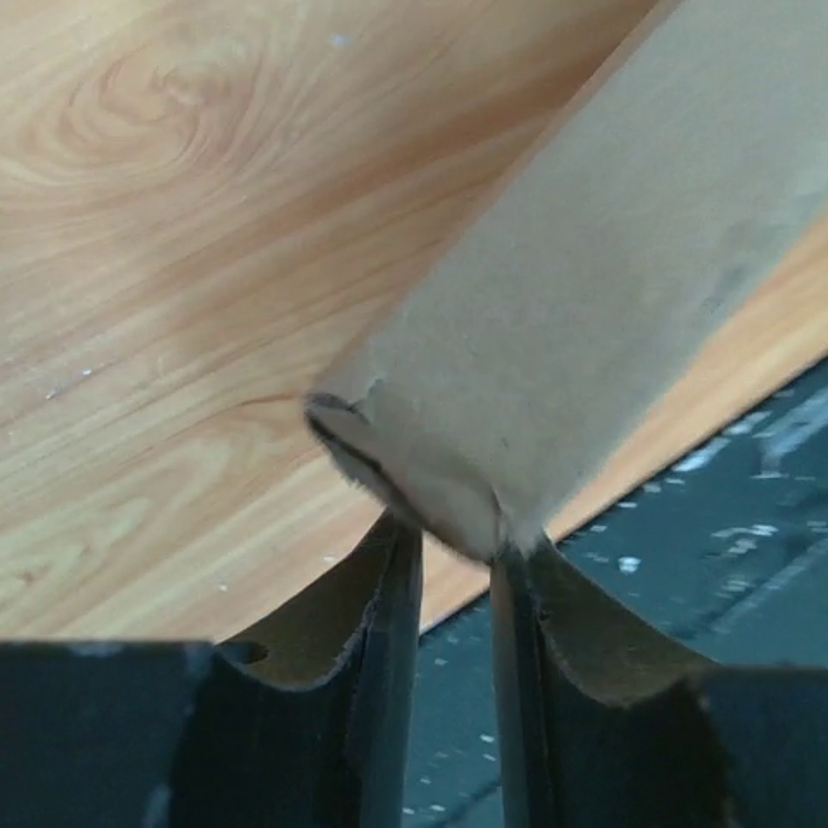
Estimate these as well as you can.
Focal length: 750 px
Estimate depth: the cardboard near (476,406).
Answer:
4.5 inches.
